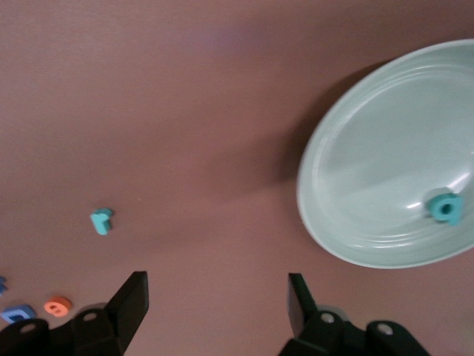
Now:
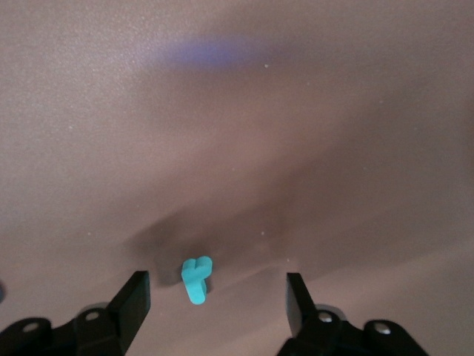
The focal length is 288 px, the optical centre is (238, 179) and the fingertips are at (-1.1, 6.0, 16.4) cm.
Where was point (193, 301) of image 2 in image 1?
[99, 232]
